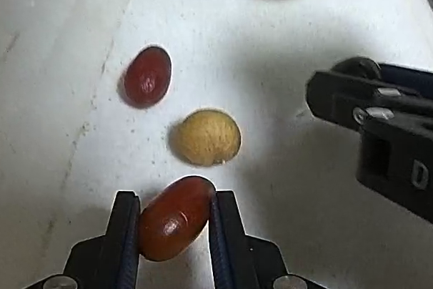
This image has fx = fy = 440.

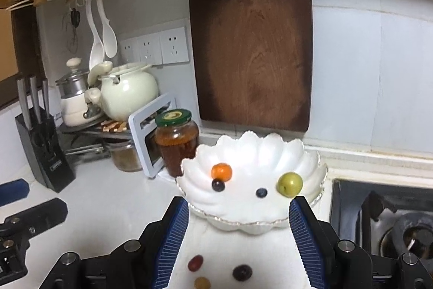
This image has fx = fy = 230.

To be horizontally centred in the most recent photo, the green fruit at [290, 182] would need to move left.
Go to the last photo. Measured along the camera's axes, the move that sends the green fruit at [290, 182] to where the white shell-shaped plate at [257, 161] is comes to 0.053 m to the left, 0.029 m up and 0.124 m forward.
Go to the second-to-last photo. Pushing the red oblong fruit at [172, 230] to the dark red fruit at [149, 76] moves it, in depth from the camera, farther
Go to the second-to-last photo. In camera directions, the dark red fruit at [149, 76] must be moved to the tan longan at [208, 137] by 0.023 m to the right, 0.023 m down and 0.024 m back.
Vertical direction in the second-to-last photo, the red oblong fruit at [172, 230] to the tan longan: up.
